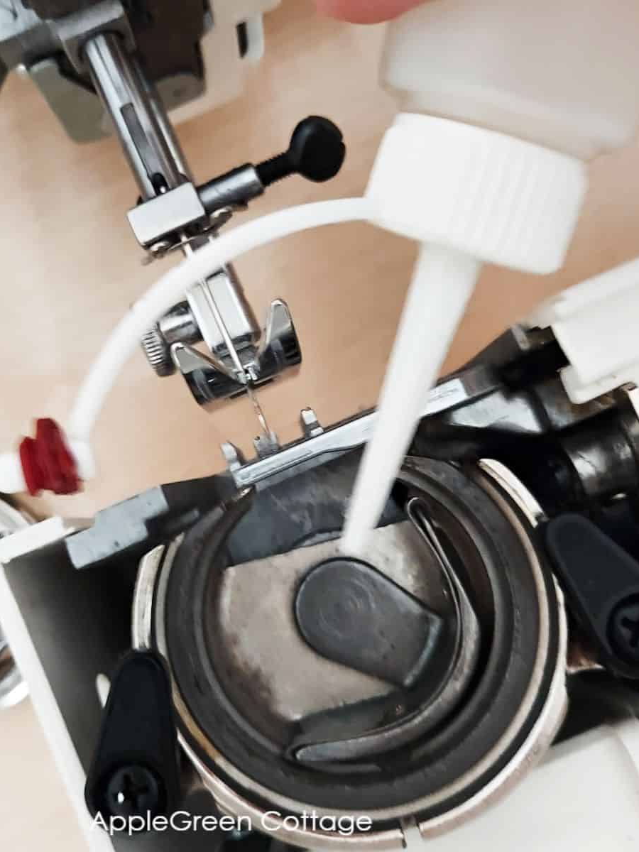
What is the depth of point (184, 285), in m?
0.09
